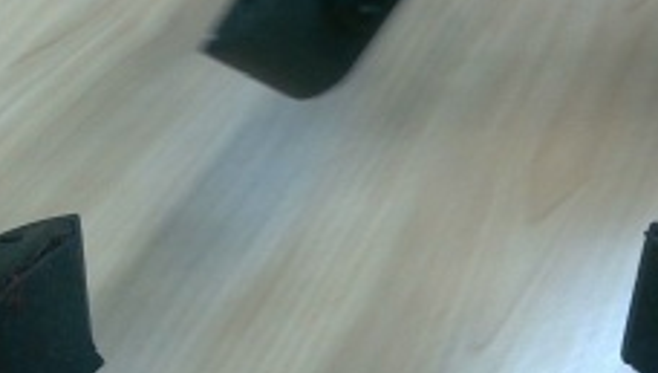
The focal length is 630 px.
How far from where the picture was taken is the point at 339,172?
0.823 ft

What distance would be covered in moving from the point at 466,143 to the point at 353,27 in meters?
0.161

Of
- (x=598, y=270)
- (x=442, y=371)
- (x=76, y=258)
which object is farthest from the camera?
(x=598, y=270)

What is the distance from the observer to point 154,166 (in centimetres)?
24.9

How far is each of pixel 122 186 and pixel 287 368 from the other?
0.097m

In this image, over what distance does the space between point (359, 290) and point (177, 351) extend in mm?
68

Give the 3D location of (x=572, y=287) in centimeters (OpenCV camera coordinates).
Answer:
(8.8, 3.7, 23.0)

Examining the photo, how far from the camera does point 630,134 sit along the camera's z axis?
267mm

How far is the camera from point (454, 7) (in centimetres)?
30.0

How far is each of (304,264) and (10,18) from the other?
7.21 inches

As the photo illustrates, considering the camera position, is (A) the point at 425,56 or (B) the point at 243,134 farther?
(A) the point at 425,56

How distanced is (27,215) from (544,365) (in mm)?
197

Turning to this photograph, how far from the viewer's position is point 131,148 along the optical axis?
25.3 cm

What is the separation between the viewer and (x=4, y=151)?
250mm

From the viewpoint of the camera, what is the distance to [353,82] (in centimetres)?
27.5

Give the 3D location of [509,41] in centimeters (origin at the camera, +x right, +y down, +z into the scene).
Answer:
(8.1, -6.4, 29.0)

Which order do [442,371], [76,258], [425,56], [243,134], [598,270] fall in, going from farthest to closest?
[425,56] > [243,134] > [598,270] > [442,371] > [76,258]

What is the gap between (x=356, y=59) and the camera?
113 mm

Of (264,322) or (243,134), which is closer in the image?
(264,322)

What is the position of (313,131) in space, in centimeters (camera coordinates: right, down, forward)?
(-0.7, -2.2, 26.1)

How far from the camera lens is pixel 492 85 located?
277 mm

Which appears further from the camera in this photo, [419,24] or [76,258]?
[419,24]
